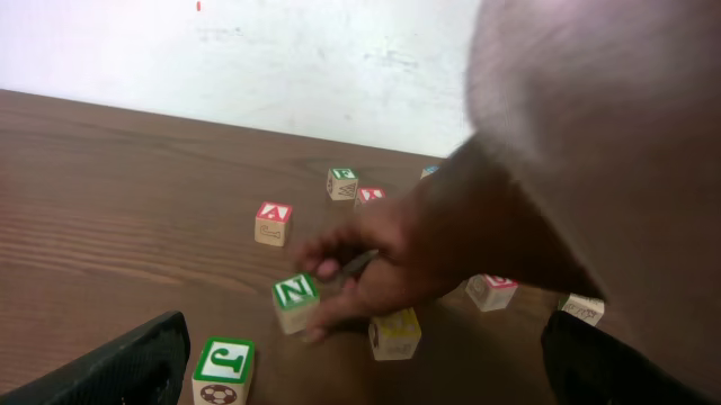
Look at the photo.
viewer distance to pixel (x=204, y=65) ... 55.4 centimeters
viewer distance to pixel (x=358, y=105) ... 59.2 centimeters
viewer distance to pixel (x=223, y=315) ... 28.4 centimeters
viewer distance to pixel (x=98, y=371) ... 6.6 centimeters
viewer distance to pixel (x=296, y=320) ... 27.0 centimeters
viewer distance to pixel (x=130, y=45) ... 53.5 centimeters
